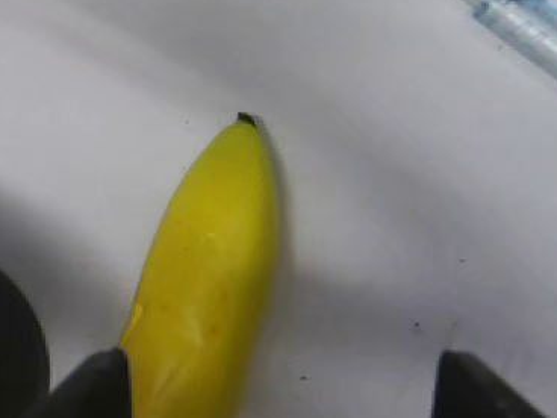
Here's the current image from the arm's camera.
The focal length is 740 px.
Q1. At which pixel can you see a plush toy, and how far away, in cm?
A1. not in frame

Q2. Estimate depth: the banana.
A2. 18.6 centimeters

